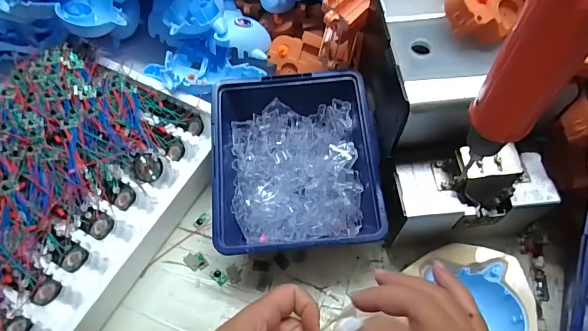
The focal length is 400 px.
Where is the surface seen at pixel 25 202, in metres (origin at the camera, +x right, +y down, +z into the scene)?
(-0.239, 0.033, 0.356)

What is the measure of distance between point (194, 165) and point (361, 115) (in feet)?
0.543

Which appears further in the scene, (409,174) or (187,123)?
(187,123)

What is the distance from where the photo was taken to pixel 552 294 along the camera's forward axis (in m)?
0.351

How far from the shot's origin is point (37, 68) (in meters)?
0.420

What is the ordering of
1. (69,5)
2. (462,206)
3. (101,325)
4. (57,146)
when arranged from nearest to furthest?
(462,206) → (101,325) → (57,146) → (69,5)

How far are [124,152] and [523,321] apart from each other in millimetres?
368

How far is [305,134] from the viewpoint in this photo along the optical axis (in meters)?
0.399

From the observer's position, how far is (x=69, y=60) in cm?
42.5

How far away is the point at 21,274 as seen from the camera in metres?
0.335

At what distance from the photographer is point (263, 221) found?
0.362m

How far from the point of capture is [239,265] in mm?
372

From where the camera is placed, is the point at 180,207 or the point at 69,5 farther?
the point at 69,5

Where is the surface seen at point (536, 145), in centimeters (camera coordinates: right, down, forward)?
(19.8, -1.6, 32.6)

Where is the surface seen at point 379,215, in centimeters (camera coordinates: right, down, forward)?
(7.1, 4.2, 33.2)

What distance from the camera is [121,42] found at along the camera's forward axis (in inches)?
20.50

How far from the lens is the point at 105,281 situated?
0.332 metres

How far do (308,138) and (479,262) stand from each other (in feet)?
0.613

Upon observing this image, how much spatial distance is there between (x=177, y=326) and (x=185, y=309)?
0.015m

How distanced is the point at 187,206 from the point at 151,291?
0.277ft

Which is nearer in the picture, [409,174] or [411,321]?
[411,321]

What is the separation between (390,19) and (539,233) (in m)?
0.245

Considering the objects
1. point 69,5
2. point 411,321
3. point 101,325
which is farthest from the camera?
point 69,5
